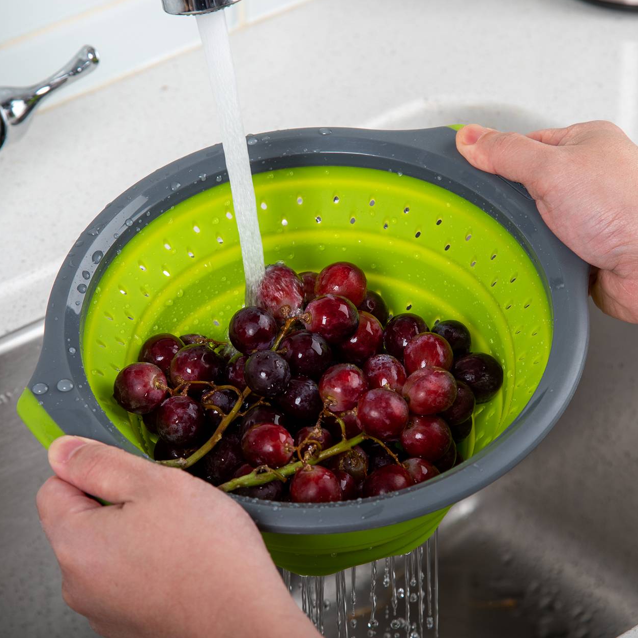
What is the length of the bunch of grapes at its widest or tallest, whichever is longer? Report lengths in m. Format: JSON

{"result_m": 0.170}

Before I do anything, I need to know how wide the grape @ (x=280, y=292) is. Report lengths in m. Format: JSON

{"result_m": 0.021}

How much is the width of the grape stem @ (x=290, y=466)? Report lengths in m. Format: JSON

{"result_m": 0.004}

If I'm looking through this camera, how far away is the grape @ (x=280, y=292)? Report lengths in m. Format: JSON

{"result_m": 0.553}

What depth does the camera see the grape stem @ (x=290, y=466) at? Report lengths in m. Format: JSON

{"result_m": 0.489}

